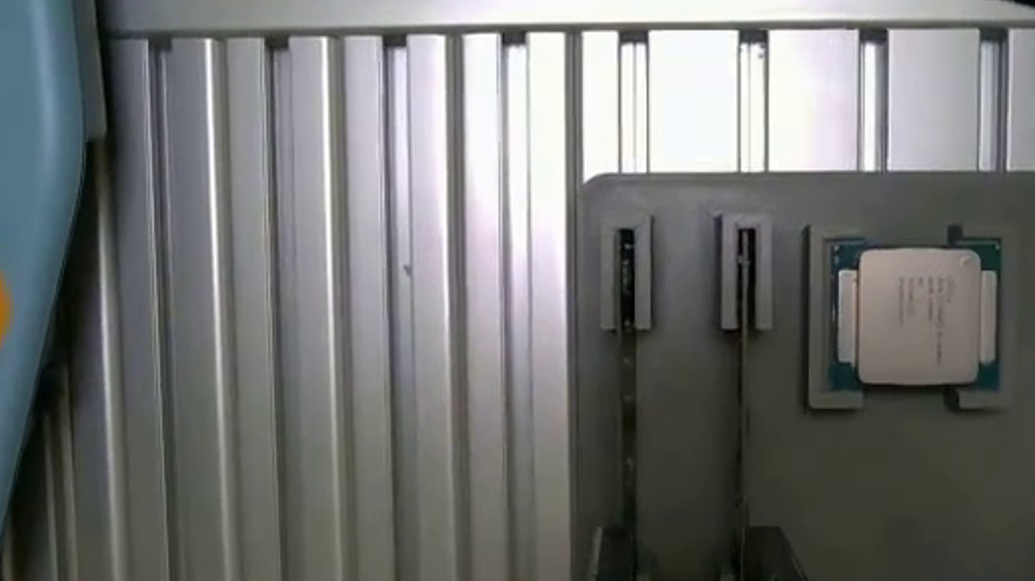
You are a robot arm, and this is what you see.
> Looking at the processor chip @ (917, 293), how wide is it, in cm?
3.8 centimetres.
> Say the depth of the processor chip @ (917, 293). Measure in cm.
24.1 centimetres.
